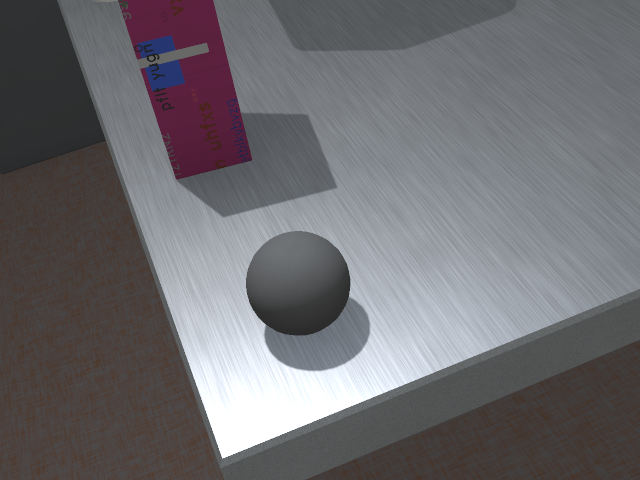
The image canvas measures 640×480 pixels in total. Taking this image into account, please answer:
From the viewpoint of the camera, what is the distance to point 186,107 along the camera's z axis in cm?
40.2

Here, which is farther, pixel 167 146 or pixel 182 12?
pixel 167 146

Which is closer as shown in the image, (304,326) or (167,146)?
(304,326)

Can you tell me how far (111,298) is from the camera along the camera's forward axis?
161.3cm

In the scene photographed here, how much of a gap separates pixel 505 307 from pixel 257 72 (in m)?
0.229

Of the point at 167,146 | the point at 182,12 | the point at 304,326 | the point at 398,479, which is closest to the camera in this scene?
the point at 304,326

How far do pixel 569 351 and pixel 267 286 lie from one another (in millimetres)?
120

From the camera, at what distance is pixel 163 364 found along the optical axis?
147.0 cm

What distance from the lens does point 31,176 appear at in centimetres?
195.8

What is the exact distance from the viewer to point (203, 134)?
1.357 feet

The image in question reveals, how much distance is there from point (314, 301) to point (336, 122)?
15.6cm

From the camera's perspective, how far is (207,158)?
423 millimetres

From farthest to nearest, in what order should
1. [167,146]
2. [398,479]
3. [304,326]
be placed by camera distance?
1. [398,479]
2. [167,146]
3. [304,326]

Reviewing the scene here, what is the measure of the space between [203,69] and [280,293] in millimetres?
132

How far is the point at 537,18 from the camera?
49.3 cm

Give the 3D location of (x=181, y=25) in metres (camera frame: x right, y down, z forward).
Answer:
(-0.060, -0.093, 0.377)

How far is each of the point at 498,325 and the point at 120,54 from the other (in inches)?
12.55

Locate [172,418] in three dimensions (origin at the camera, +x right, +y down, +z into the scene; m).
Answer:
(-0.235, 0.285, 1.380)

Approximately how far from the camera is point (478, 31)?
1.614 ft

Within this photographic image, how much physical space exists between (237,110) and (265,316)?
0.420 feet

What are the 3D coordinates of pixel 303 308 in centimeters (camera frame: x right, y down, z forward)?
(-0.6, 2.5, 31.3)

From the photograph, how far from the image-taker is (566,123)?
1.361ft
